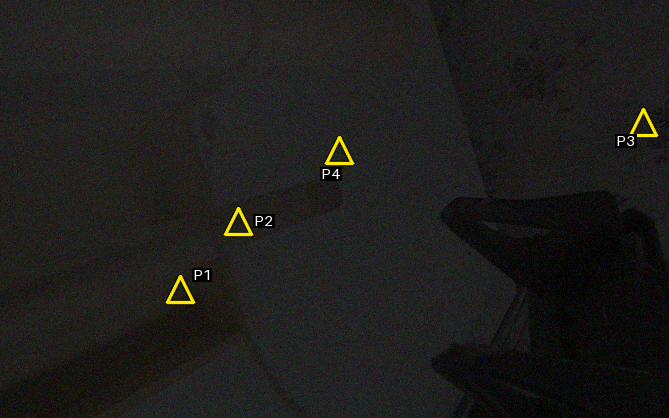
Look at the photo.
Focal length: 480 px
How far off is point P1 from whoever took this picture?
14 in.
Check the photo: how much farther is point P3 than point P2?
14 in.
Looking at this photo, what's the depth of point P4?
19 in.
